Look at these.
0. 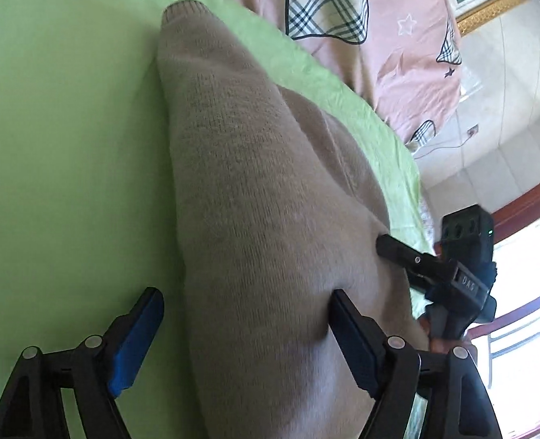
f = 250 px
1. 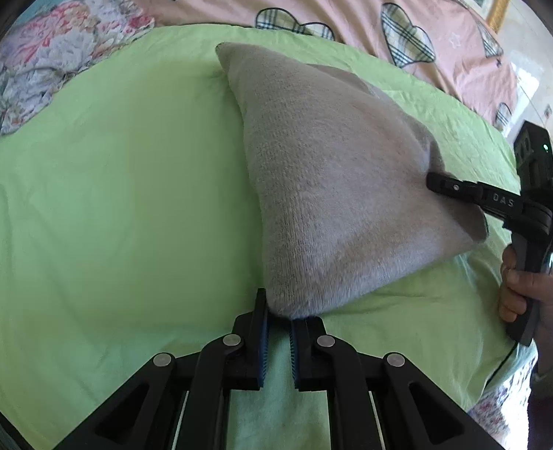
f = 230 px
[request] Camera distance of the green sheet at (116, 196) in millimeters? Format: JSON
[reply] {"result_mm": 131}
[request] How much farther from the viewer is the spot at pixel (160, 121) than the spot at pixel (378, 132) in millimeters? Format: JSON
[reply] {"result_mm": 30}
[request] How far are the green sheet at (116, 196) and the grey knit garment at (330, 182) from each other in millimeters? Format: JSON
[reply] {"result_mm": 141}
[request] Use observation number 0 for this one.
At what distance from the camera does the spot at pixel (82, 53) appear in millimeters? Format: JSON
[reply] {"result_mm": 95}
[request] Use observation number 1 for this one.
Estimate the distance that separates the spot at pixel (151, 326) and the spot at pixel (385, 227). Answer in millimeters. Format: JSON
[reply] {"result_mm": 140}
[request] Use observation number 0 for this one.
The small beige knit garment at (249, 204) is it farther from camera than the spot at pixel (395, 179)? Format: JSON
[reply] {"result": false}
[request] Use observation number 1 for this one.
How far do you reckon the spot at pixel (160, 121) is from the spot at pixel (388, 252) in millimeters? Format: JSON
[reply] {"result_mm": 221}
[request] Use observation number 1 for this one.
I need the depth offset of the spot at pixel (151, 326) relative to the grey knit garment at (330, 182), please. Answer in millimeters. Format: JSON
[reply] {"result_mm": -26}
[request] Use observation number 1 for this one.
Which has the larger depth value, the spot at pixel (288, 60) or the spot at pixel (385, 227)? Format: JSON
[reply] {"result": "spot at pixel (288, 60)"}
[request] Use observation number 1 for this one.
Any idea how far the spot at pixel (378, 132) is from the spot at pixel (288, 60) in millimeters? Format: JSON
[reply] {"result_mm": 116}
